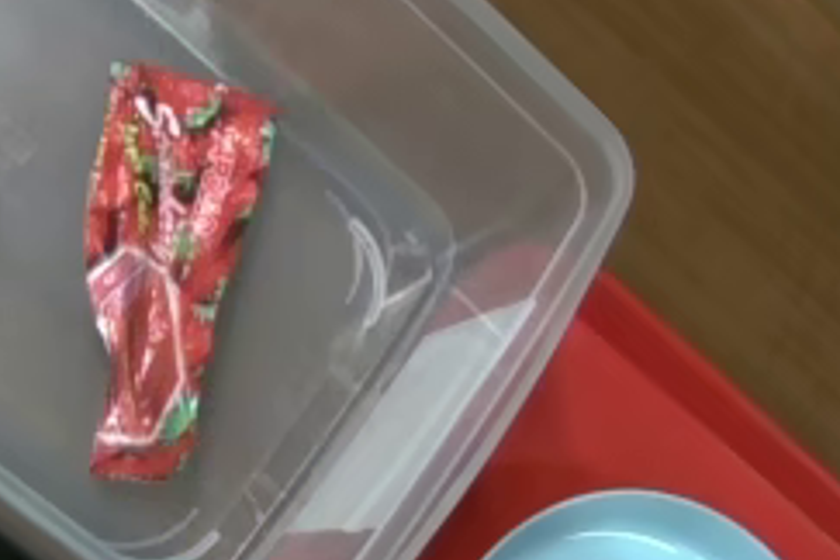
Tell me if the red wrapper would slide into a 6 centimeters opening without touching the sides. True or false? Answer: True.
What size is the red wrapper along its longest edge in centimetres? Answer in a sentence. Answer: It's about 13.2 centimeters long.
